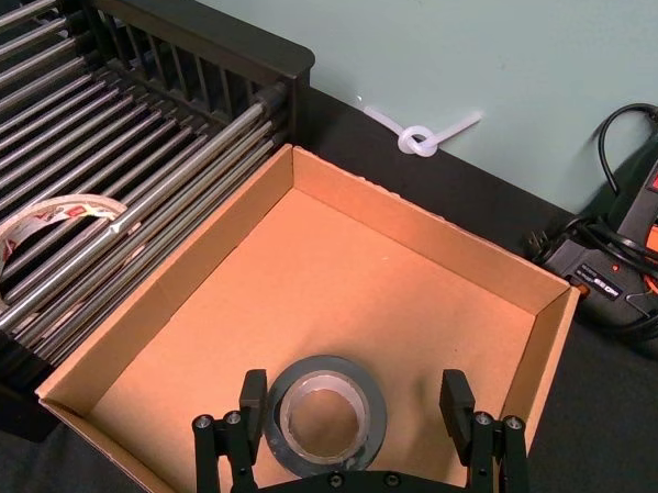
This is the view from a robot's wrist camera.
distance from camera to the spot at pixel (291, 345): 252 mm.
distance from camera to the spot at pixel (269, 450): 219 mm.
distance from camera to the spot at pixel (531, 301): 262 mm.
distance from camera to the spot at pixel (202, 113): 337 mm.
distance from camera to the spot at pixel (318, 304): 268 mm.
distance from camera to the spot at pixel (339, 337): 256 mm.
